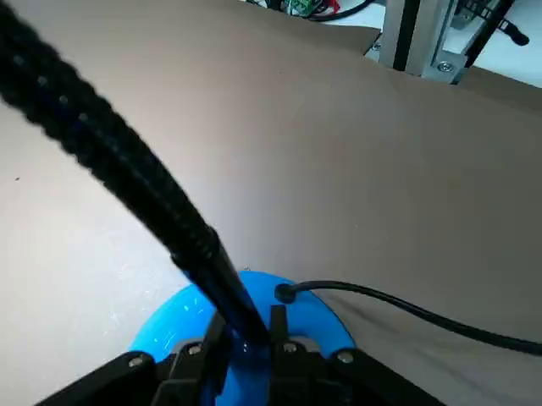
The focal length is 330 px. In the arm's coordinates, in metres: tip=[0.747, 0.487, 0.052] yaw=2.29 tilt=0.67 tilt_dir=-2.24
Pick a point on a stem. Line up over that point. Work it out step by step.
Stem: pixel (139, 182)
Where the gripper would land: (254, 319)
Error right in the picture ≈ 0.003 m
Error up in the picture ≈ -0.001 m
Picture right, in the arm's axes = (cos(yaw), sin(yaw)) = (cos(2.29), sin(2.29)) = (-0.659, 0.752)
Picture up, in the arm's axes = (-sin(yaw), cos(yaw)) = (-0.752, -0.659)
Move = error right × picture right + error up × picture up = 0.003 × (-0.659, 0.752) + (-0.001) × (-0.752, -0.659) = (-0.001, 0.003) m
New position = tip + move = (0.747, 0.487) + (-0.001, 0.003) = (0.746, 0.490) m
Length of the move = √((-0.001)² + 0.003²) = 0.003 m
Lined up before moving (within 0.02 m)? 0.003 < 0.02, so yes
